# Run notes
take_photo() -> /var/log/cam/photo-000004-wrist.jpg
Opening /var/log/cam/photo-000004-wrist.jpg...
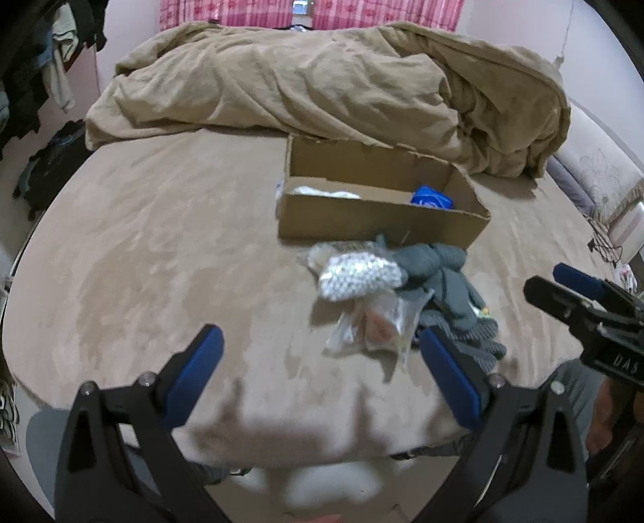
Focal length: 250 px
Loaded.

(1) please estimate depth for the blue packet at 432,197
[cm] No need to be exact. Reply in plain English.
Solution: Estimated at 32 cm.
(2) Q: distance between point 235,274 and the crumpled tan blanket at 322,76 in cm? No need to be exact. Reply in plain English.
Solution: Best guess: 37 cm.
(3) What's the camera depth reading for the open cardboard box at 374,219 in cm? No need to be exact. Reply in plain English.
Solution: The depth is 25 cm.
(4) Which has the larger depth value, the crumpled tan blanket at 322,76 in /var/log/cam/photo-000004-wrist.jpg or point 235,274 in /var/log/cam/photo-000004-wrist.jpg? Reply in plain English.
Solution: That's the crumpled tan blanket at 322,76 in /var/log/cam/photo-000004-wrist.jpg.
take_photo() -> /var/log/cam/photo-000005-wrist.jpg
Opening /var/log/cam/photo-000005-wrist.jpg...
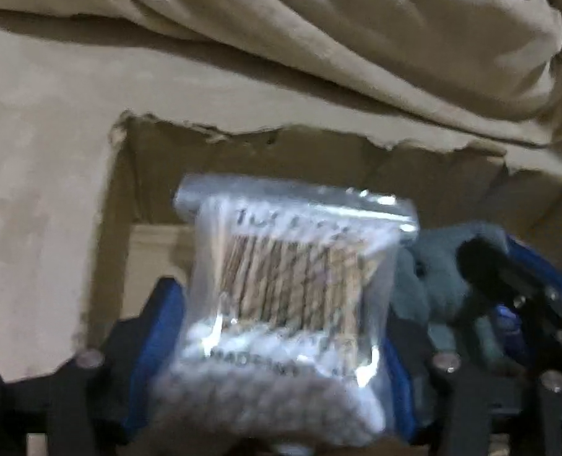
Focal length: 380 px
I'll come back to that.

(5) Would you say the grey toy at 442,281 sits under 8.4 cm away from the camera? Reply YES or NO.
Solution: NO.
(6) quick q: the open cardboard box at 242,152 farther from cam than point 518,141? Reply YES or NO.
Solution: NO.
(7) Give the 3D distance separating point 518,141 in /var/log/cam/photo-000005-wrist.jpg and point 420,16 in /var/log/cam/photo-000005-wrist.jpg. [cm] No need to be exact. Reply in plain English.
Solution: They're about 19 cm apart.
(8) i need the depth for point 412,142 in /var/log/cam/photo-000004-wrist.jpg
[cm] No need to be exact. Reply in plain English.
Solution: It's about 41 cm away.
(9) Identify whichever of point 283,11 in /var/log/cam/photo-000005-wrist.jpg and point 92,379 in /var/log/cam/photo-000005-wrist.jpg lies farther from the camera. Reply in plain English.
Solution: It's point 283,11 in /var/log/cam/photo-000005-wrist.jpg.
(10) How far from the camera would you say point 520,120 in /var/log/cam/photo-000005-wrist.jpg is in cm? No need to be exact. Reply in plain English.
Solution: That's 31 cm.
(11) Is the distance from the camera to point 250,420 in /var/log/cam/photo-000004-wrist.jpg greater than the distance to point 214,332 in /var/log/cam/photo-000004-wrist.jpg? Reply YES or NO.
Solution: YES.
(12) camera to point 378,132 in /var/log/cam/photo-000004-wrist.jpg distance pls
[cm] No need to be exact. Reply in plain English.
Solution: Approximately 40 cm.
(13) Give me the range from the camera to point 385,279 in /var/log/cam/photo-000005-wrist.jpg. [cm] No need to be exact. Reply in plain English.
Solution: It's roughly 10 cm from the lens.
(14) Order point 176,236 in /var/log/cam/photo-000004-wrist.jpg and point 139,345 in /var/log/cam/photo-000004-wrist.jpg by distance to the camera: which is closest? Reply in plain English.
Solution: That would be point 139,345 in /var/log/cam/photo-000004-wrist.jpg.
